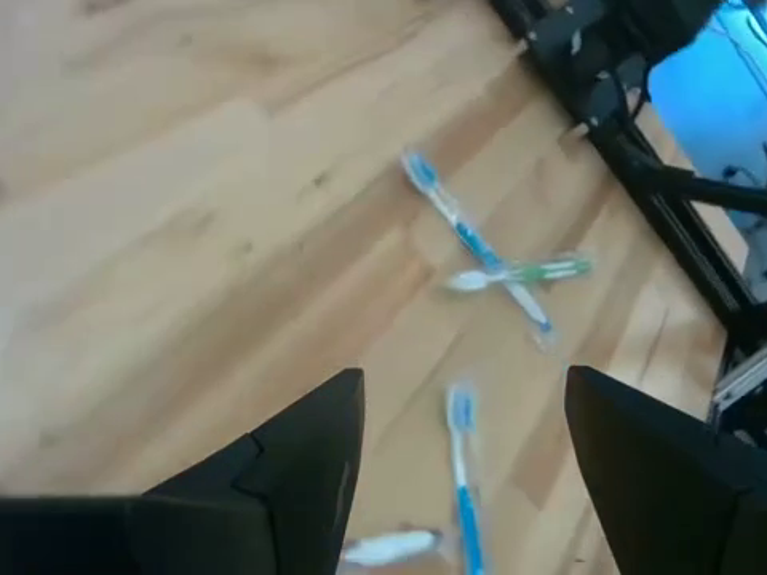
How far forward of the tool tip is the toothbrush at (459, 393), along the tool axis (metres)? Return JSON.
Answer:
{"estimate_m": 0.210}
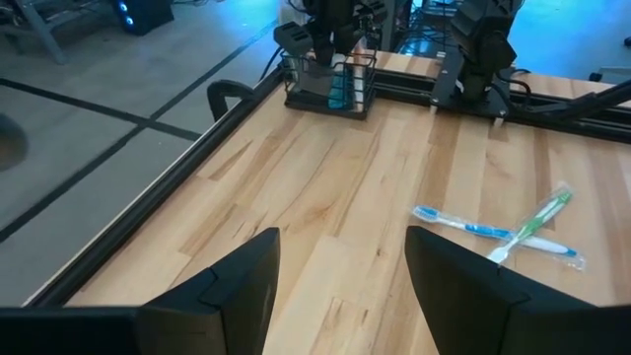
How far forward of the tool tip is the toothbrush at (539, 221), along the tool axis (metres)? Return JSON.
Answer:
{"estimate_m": 0.253}
